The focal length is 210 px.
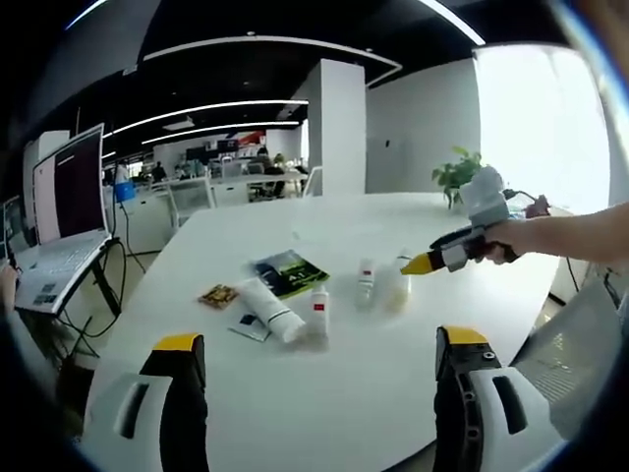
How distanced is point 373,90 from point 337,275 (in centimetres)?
423.0

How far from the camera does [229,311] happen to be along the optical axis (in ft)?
1.030

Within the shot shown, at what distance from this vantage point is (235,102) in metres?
3.952

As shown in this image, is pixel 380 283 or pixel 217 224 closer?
pixel 380 283

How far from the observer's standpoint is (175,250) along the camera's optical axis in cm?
53.7

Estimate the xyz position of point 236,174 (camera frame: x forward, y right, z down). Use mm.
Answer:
(3711, -1605, -1182)

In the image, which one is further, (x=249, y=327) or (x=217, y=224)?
(x=217, y=224)

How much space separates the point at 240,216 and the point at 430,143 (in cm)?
280.9

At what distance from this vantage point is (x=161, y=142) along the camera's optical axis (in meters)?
4.246

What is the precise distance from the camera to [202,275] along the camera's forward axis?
0.412 meters

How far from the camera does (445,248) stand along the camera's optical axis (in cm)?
25.7

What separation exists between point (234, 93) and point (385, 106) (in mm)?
3277

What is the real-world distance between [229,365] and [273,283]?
0.647 ft

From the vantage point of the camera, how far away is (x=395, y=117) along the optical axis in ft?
9.691

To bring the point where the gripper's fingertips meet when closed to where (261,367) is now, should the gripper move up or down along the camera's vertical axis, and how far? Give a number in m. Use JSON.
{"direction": "down", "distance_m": 0.115}

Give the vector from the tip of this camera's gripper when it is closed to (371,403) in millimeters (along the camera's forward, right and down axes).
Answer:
(42, 61, 134)

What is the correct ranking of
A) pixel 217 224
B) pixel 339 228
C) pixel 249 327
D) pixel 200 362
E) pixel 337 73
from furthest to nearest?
pixel 337 73
pixel 217 224
pixel 339 228
pixel 249 327
pixel 200 362

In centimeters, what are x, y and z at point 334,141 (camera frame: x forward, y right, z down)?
(276.3, 22.7, -134.7)

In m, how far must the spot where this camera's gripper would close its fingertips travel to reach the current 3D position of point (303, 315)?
0.205

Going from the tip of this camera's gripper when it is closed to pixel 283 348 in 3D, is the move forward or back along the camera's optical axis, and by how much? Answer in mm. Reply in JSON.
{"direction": "forward", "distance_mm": 124}

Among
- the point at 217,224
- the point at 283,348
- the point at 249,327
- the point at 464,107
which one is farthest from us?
the point at 464,107

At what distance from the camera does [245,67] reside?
248.9 cm

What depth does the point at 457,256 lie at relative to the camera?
9.57 inches

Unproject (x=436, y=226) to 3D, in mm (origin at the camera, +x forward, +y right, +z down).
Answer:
(705, 452, -33)

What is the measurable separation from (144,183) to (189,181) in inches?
132.36

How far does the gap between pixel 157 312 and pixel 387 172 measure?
368.0 centimetres

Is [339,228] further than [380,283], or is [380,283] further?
[339,228]
